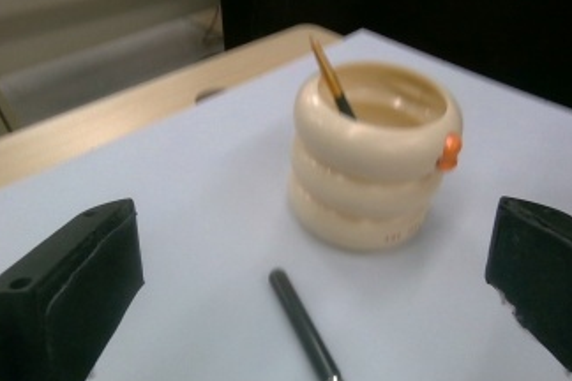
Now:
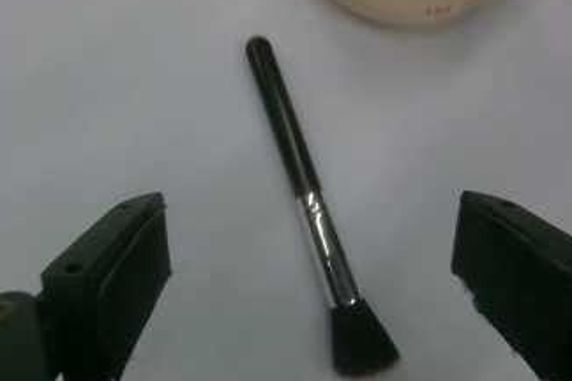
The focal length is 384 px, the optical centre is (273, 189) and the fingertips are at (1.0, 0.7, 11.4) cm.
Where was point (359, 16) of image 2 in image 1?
[342, 248]
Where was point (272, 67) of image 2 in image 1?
[291, 291]
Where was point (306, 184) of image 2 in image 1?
[328, 369]
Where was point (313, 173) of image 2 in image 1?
[332, 360]
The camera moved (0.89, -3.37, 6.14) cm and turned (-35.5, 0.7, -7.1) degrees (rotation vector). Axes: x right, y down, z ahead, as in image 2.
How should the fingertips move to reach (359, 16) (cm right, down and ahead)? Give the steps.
Match in image 1: (342, 248)
Lens distortion: small, but the parallax is too slight for a reliable depth
Depth ≈ 18.3 cm
Right of the camera = (x - centre x) · depth / focal length = (359 - 273) · 18.3 / 384 = 4.1 cm
Down from the camera = (y - centre y) · depth / focal length = (16 - 189) · 18.3 / 384 = -8.2 cm
Offset = (right, down, depth) - fingertips = (4.1, -8.2, 18.3) - (1.0, 0.7, 11.4) = (3.1, -8.9, 6.9) cm
Is that point where the fingertips would close? no
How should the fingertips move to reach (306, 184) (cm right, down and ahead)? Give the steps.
Match in image 1: (328, 369)
Lens distortion: small
With the camera's turn undone = (328, 369) rotated by (35.5, -0.7, 7.1) degrees = (312, 124)
Shift in y = 124 - 184 = -60 px
Pixels from centre = 124 - 189 = -65 px
Depth = (focal length · move down - pixels from centre · move ahead) / shift = (384 · (-3.37) - (-65) · 6.14) / (-60) = (-1294.08 - (-399.1)) / (-60) = -894.98 / (-60) = 14.9 cm
Right of the camera = (x - centre x) · depth / focal length = (306 - 273) · 14.9 / 384 = 1.3 cm
Down from the camera = (y - centre y) · depth / focal length = (184 - 189) · 14.9 / 384 = -0.2 cm
Offset = (right, down, depth) - fingertips = (1.3, -0.2, 14.9) - (1.0, 0.7, 11.4) = (0.3, -0.9, 3.5) cm
Is that point where the fingertips would close? no
